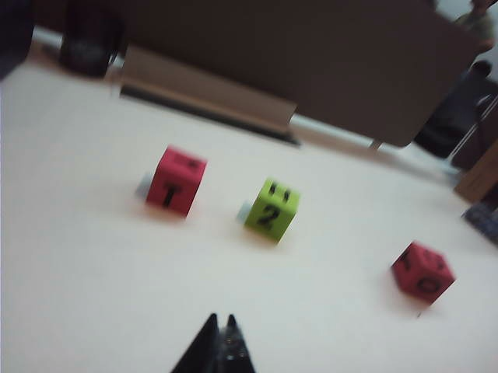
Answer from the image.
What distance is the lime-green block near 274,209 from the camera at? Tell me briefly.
Maybe 425 mm.
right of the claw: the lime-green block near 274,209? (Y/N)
Y.
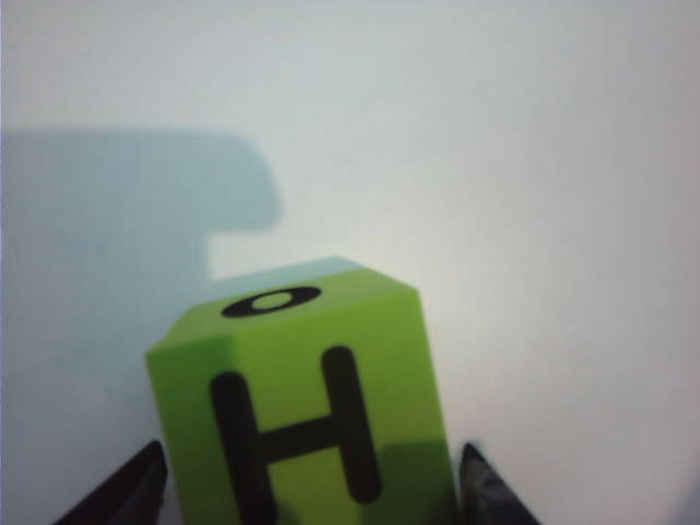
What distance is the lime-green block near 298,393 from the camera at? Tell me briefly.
Maybe 89 mm.
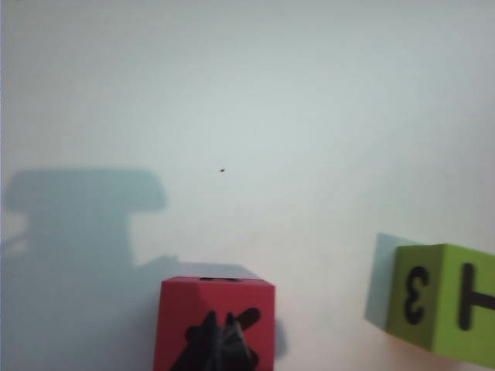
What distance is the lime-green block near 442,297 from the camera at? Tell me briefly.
Maybe 162 mm.
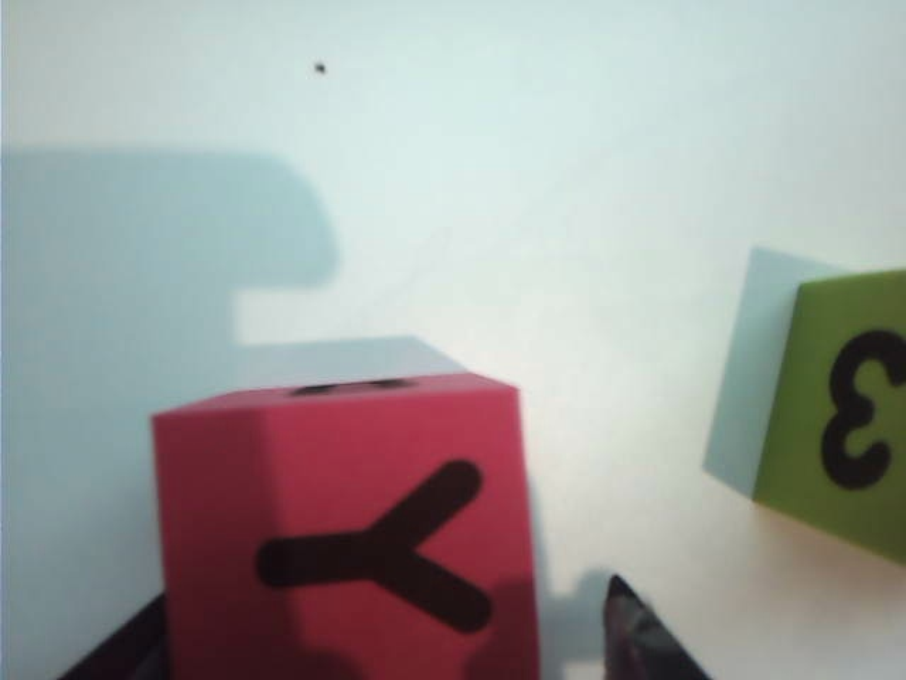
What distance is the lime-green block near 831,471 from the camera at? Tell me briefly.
Maybe 124 mm.
